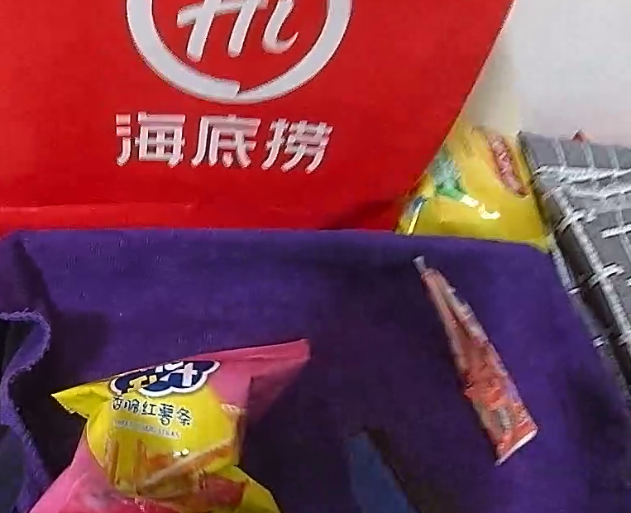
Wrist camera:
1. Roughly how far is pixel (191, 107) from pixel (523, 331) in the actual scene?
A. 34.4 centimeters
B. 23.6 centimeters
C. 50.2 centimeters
B.
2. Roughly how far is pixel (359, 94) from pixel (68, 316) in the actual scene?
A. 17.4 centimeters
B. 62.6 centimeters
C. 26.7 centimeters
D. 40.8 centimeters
A.
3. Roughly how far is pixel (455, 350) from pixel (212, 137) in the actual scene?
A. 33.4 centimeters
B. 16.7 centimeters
B.
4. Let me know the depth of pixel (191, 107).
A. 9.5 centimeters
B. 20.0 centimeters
B.
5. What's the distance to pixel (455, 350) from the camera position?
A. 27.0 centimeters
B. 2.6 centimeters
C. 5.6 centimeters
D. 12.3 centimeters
A.
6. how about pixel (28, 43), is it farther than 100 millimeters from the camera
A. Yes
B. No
A.
